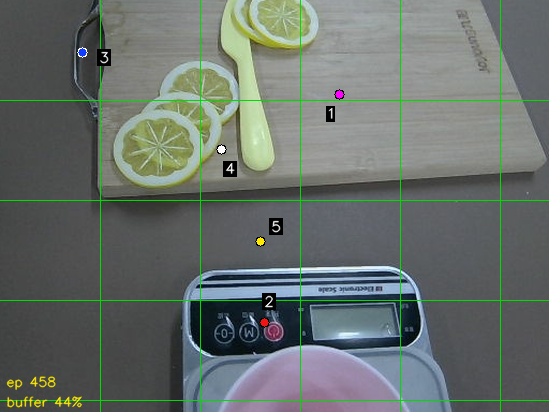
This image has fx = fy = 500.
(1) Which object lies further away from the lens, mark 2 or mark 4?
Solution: mark 4
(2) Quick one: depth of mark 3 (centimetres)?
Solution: 38.4
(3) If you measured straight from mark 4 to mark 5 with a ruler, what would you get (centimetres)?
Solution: 6.9
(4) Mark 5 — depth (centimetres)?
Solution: 33.8
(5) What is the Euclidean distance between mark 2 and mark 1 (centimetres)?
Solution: 18.6
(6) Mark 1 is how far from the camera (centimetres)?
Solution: 38.2
